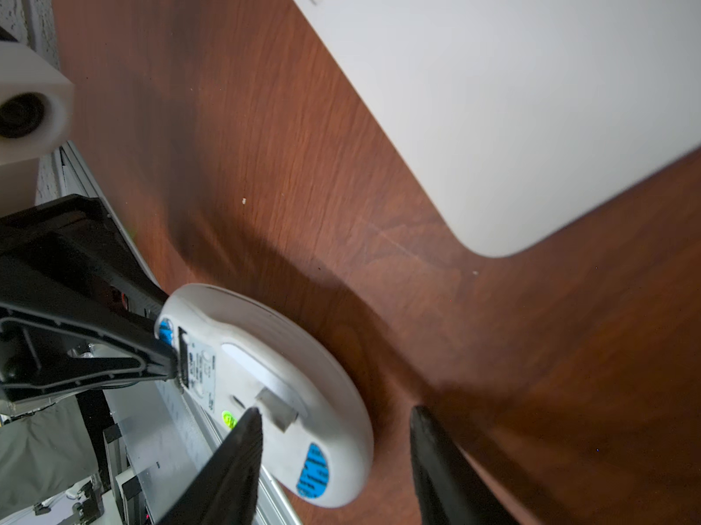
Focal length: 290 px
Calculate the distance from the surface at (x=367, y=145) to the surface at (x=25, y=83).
114 millimetres.

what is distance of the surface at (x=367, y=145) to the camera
96 millimetres.

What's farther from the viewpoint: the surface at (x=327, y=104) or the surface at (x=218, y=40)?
The surface at (x=218, y=40).

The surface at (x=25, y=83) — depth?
92 millimetres.

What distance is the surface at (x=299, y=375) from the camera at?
100 millimetres.

